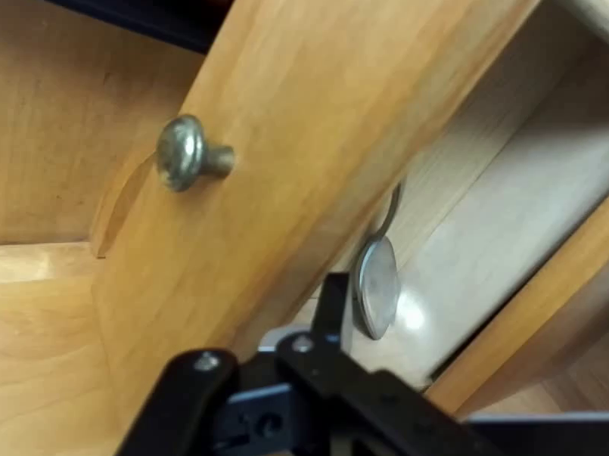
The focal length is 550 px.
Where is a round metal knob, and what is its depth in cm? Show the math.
Pixel: (189, 158)
Edges: (166, 186), (205, 140)
Apparent size = sqrt((205 - 166)^2 + (186 - 140)^2) = 60 px
Actual size ≈ 1.6 cm
Distance from the camera = focal length * actual size / apparent size = 550 * 1.6 / 60 = 14.7 cm
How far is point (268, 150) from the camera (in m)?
0.143
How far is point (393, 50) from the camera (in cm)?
11.8
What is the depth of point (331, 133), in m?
0.128
